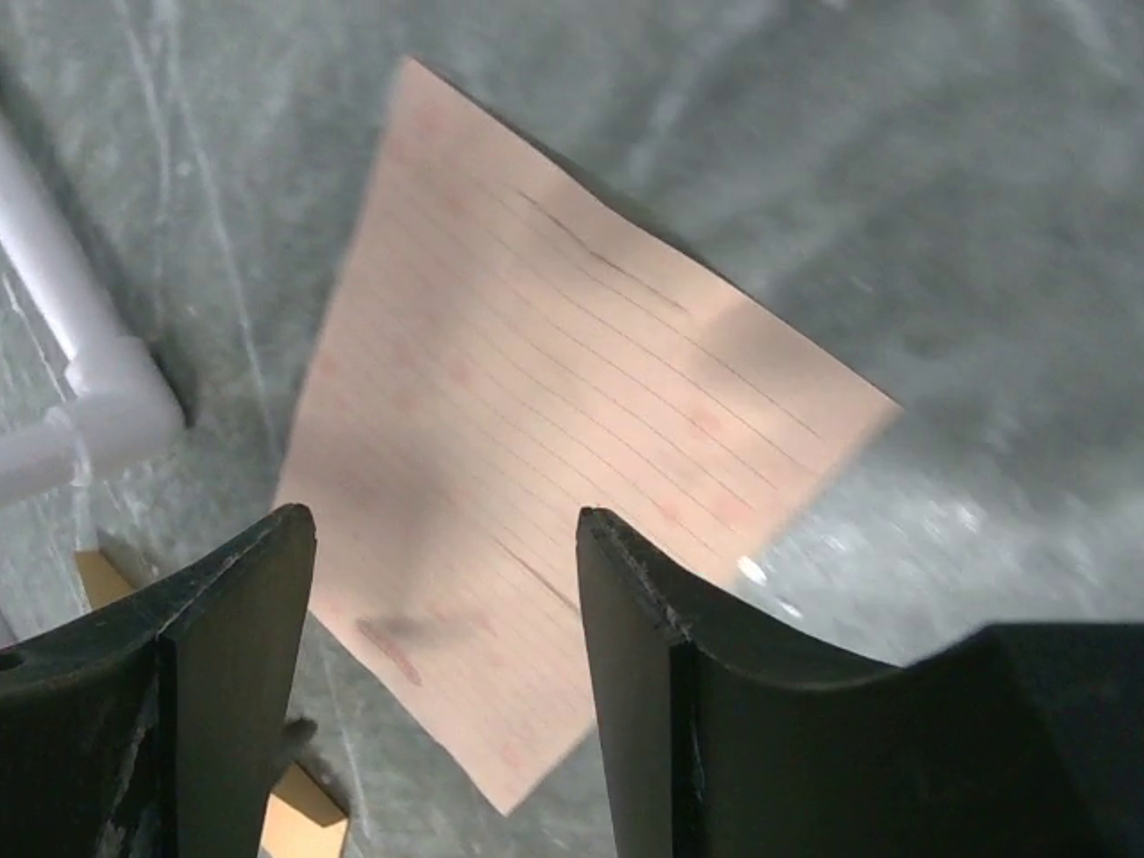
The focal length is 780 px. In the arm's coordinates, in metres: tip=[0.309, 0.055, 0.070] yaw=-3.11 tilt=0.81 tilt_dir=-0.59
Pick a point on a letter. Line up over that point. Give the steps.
Letter: pixel (563, 449)
Going straight down, the gripper lands at: (615, 422)
Gap right in the picture ~ -0.014 m
Gap up in the picture ~ -0.013 m
Picture right, in the arm's axes = (cos(yaw), sin(yaw)) = (cos(-3.11), sin(-3.11)) = (-1.000, -0.032)
Picture up, in the arm's axes = (-sin(yaw), cos(yaw)) = (0.032, -1.000)
Move = gap right * picture right + gap up * picture up = -0.014 * (-1.000, -0.032) + (-0.013) * (0.032, -1.000) = (0.014, 0.013) m
Target = tip + move = (0.309, 0.055) + (0.014, 0.013) = (0.323, 0.068) m
Length of the move = sqrt(0.014**2 + 0.013**2) = 0.019 m
Lined up already (within 0.02 m)? 0.019 < 0.02, so yes
